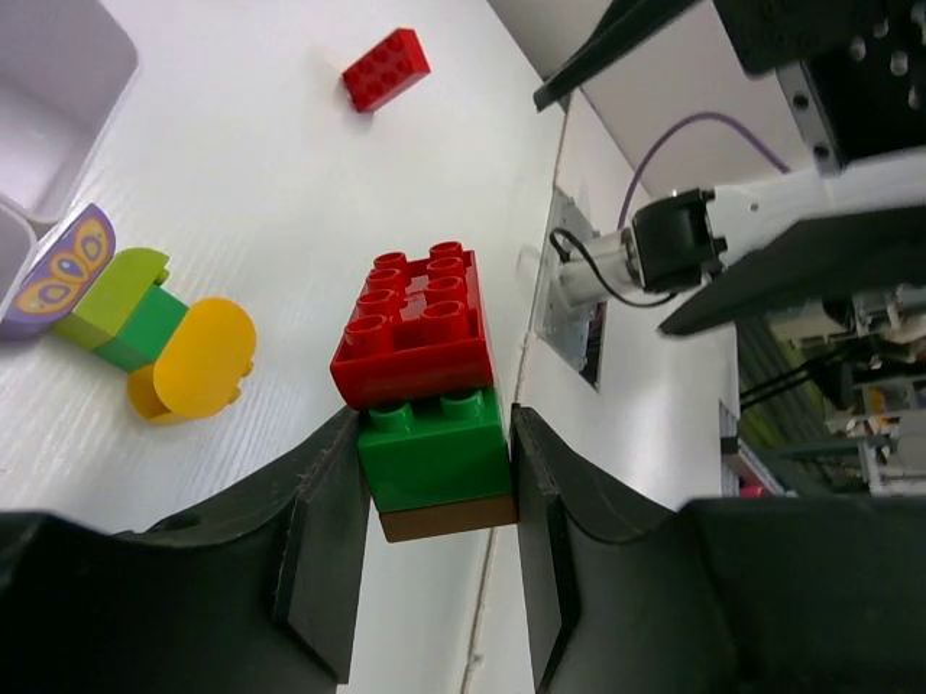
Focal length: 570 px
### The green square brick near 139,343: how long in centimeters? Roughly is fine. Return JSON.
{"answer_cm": 4}

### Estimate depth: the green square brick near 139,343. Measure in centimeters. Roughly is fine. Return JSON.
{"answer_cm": 25}

